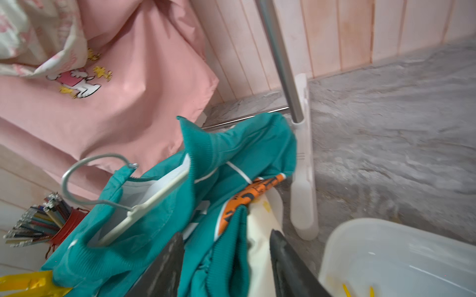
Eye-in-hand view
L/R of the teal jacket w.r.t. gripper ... right
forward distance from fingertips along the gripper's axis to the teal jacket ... 12 centimeters
